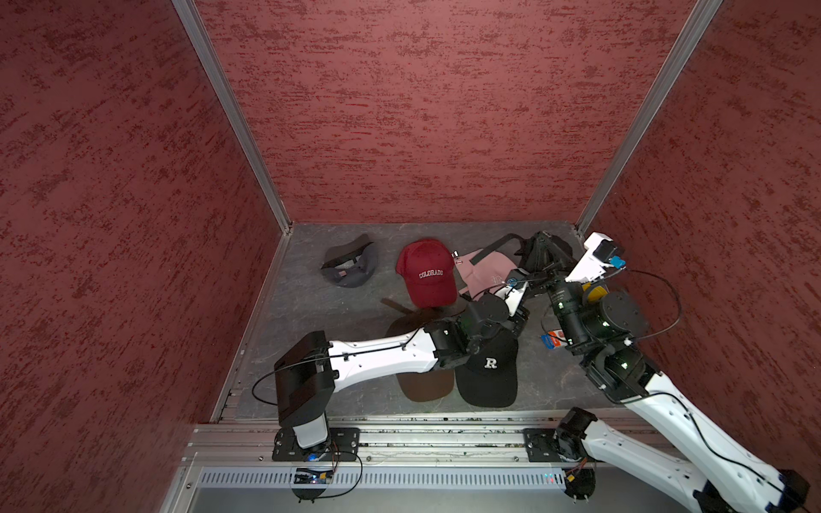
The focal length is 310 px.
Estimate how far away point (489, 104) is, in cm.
89.2
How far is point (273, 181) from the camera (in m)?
1.112
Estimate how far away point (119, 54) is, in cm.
57.6
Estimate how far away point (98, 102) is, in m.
0.540
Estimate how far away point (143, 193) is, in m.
0.633
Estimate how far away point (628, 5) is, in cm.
72.3
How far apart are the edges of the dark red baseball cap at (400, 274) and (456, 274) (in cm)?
19.0
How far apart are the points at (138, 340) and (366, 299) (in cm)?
55.6
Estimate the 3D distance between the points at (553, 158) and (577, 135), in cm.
9.6
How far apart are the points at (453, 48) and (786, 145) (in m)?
0.706
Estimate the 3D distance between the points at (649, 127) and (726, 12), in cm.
28.0
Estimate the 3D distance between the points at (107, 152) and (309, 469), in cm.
78.1
